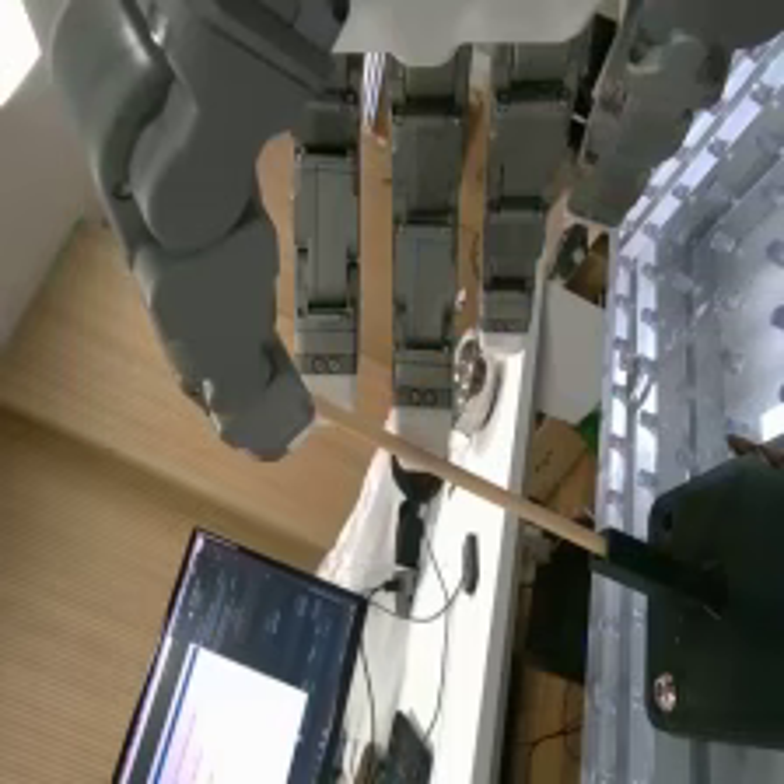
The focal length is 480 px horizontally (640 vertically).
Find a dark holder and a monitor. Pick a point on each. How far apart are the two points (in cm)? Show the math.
Dark holder: at (708, 568), depth: about 17.1 cm
Monitor: at (250, 670), depth: about 79.1 cm
Gap in the image plane: about 46.6 cm
Depth gap = 79.1 - 17.1 = 62.0 cm
Total distance = sqrt(gap in the image plane^2 + depth gap^2) = sqrt(46.6^2 + 62.0^2) = 77.6 cm
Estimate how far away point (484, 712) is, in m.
0.48
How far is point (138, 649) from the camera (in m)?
2.29
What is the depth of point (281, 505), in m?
2.45
